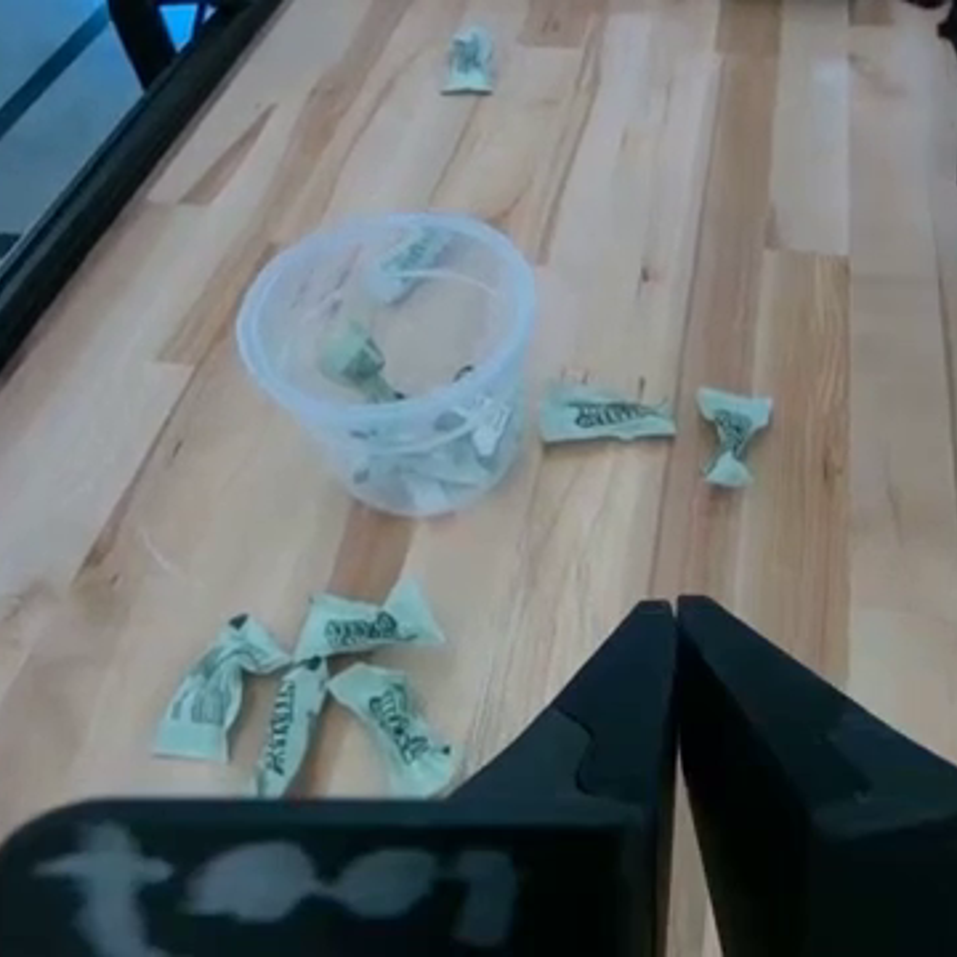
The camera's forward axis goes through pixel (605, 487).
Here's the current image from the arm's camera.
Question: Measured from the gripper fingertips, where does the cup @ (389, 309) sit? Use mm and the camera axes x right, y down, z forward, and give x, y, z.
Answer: -101, -94, 253

